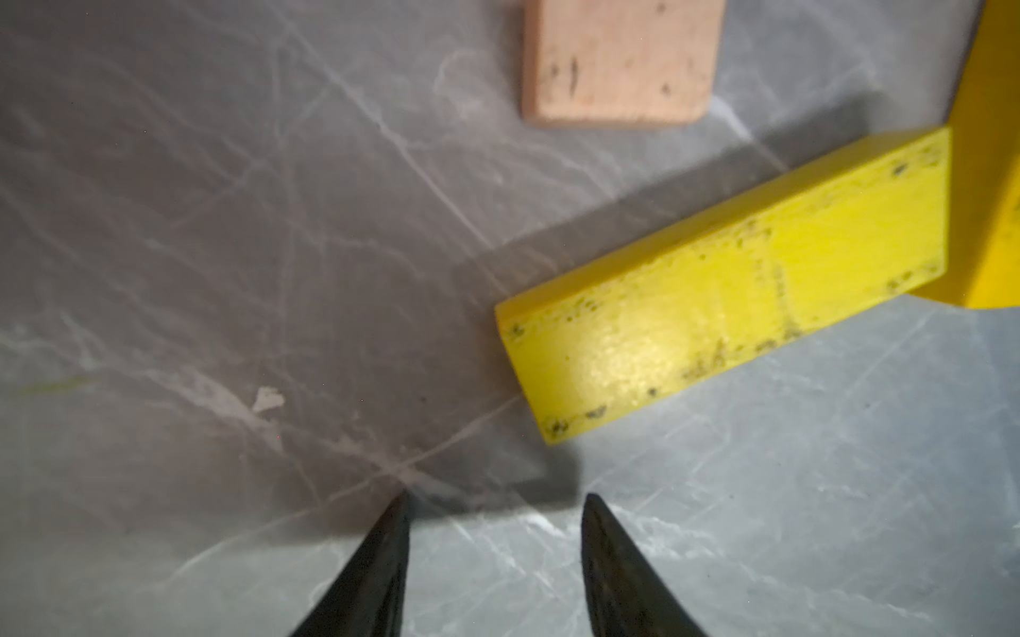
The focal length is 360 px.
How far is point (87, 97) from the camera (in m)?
0.061
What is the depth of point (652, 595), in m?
0.063
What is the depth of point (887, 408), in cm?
10.0
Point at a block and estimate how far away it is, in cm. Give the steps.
Pixel: (830, 240)
Endpoints: (712, 207), (775, 348)
Apparent size = sqrt((775 - 712)^2 + (348 - 207)^2) = 154 px
Real size: about 3.1 cm
Distance from the camera = focal length * real size / apparent size = 360 * 3.1 / 154 = 7.2 cm
